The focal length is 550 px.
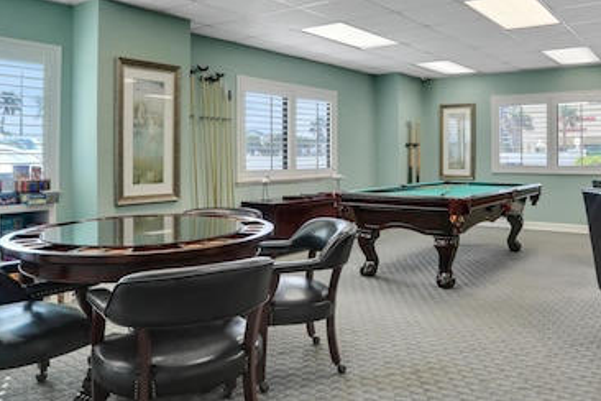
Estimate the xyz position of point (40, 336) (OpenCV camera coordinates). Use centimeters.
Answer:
(-112, 58, 267)

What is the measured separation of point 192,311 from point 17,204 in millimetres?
3169

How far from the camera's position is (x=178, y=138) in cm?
564

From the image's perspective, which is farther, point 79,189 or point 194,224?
point 79,189

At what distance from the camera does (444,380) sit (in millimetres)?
3011

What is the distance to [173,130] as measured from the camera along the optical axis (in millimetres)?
5587

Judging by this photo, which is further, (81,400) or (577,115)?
(577,115)

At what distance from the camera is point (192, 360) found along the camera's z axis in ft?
7.58

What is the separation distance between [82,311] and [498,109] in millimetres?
7260

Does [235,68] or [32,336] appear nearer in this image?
[32,336]

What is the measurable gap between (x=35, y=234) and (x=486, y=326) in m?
2.89

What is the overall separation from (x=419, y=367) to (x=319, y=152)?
516 cm

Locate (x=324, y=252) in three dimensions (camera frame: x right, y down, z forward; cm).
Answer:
(14, 27, 298)

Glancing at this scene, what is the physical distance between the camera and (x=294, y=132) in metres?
7.65

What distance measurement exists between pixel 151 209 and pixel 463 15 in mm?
3565

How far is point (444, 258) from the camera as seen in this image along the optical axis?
16.0 ft

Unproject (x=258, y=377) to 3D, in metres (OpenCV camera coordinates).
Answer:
(-0.20, 0.93, 3.06)

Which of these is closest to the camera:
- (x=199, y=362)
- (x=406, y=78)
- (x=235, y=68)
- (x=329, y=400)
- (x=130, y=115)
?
(x=199, y=362)

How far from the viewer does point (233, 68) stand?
6782 mm

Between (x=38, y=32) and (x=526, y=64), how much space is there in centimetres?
625

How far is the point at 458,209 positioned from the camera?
4.65 m

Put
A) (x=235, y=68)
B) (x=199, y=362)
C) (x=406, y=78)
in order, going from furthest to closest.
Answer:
1. (x=406, y=78)
2. (x=235, y=68)
3. (x=199, y=362)

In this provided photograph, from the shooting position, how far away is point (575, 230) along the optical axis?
7832 millimetres
